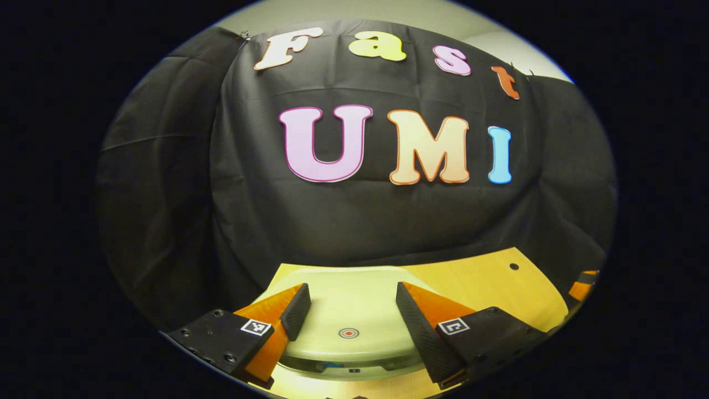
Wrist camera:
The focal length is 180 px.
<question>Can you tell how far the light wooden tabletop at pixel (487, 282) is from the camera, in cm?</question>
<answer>41.9 centimetres</answer>
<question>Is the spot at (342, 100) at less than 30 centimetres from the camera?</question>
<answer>nope</answer>
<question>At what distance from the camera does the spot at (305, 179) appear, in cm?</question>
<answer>55.2 centimetres</answer>
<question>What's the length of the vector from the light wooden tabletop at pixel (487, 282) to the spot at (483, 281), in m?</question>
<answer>0.021 metres</answer>
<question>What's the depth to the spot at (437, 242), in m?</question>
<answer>0.695 metres</answer>
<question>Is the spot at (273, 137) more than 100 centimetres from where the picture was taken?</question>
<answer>nope</answer>
